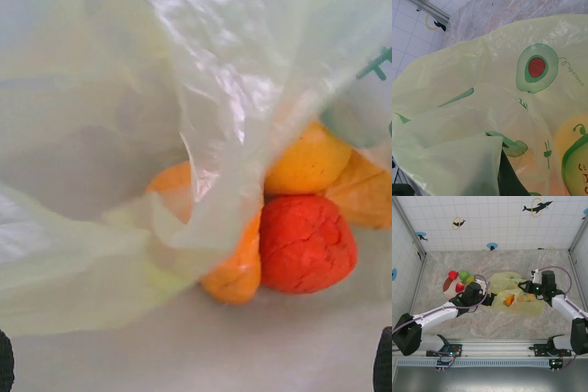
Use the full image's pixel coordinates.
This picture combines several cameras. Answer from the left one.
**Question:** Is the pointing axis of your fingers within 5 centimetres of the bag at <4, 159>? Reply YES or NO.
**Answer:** NO

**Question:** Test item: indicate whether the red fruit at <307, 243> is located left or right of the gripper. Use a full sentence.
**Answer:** The red fruit at <307, 243> is positioned to the gripper's right.

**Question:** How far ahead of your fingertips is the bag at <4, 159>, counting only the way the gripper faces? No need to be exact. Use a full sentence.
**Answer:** The approach depth from the fingertips to the bag at <4, 159> is about 15 centimetres.

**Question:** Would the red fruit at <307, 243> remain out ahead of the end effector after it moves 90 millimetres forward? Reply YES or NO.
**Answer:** YES

